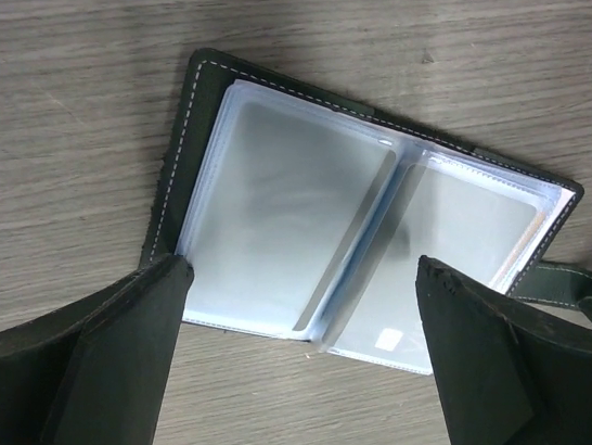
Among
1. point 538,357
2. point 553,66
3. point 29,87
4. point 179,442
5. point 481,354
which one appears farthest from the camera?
point 179,442

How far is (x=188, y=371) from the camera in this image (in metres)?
0.189

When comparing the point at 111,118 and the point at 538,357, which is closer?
the point at 538,357

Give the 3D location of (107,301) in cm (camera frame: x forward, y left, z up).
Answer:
(10.1, 4.4, -1.8)

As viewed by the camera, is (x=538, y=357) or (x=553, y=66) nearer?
(x=538, y=357)

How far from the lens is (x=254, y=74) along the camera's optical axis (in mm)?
127

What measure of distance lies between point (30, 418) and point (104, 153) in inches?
3.49

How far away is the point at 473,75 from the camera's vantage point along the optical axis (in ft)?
0.466

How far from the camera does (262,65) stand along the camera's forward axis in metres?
0.130

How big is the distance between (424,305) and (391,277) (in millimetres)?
27

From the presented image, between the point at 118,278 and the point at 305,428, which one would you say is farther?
the point at 305,428

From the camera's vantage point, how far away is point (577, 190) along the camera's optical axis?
16.8 centimetres

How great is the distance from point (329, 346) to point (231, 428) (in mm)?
77

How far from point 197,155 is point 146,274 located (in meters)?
0.039

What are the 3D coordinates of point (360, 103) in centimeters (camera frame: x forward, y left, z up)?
(13.9, -2.1, 3.9)

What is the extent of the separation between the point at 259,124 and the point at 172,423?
0.153 m

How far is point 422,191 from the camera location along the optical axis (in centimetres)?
14.8

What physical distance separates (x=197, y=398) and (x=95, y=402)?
0.121 metres

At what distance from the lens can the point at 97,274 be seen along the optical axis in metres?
0.157

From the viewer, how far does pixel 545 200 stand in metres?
0.158

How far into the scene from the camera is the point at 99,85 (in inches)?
4.95

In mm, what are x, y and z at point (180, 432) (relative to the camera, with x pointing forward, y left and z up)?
(209, 56, -102)

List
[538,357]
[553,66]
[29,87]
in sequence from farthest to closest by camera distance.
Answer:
[553,66], [29,87], [538,357]
